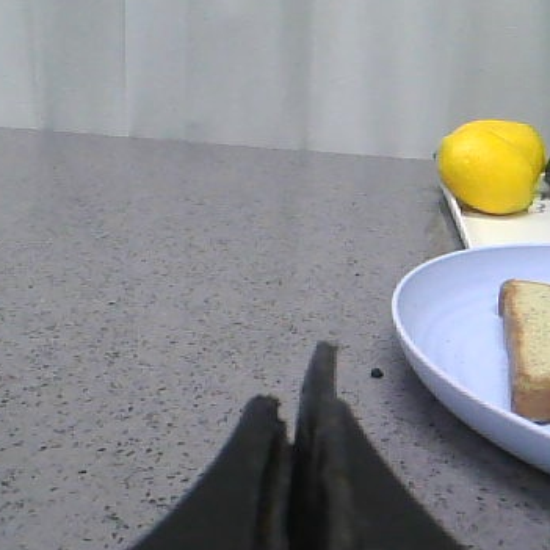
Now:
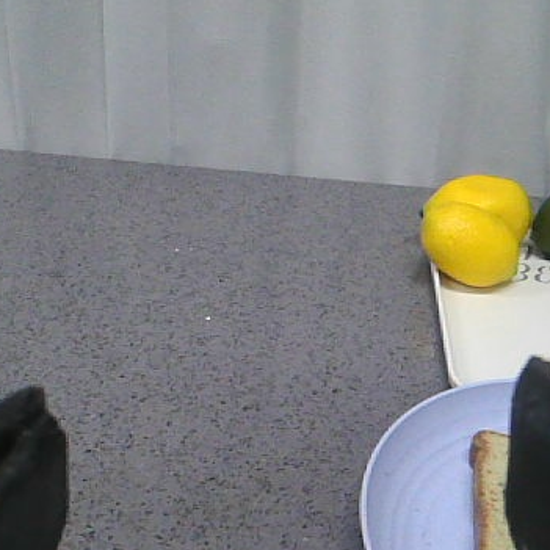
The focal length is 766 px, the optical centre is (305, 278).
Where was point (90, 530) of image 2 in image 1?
[114, 351]
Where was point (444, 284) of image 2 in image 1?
[462, 209]
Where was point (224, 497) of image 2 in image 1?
[250, 335]
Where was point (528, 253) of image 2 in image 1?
[543, 196]
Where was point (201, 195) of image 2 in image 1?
[216, 162]
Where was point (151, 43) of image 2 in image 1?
[169, 20]
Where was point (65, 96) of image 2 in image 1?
[85, 76]
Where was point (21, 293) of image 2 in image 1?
[41, 214]
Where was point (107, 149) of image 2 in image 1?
[124, 129]
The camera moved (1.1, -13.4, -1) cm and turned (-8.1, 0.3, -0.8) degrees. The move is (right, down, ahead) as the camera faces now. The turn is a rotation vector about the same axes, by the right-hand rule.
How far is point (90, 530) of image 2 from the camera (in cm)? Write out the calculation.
Same point in image 1: (114, 351)
Lens distortion: small
With the camera's turn undone = (114, 351) rotated by (8.1, -0.3, 0.8) degrees = (110, 240)
Shift in y = 240 - 530 = -290 px
Pixels from centre = 240 - 278 = -38 px
Depth = (focal length × move down - pixels from centre × move ahead) / shift = (766 × (-13.4) - (-38) × (-1)) / (-290) = (-10264.4 - 38) / (-290) = -10302.4 / (-290) = 35.5 cm
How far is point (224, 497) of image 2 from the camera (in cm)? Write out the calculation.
Same point in image 1: (250, 335)
Lens distortion: small
With the camera's turn undone = (250, 335) rotated by (8.1, -0.3, 0.8) degrees = (246, 226)
Shift in y = 226 - 497 = -271 px
Pixels from centre = 226 - 278 = -52 px
Depth = (focal length × move down - pixels from centre × move ahead) / shift = (766 × (-13.4) - (-52) × (-1)) / (-271) = (-10264.4 - 52) / (-271) = -10316.4 / (-271) = 38.1 cm
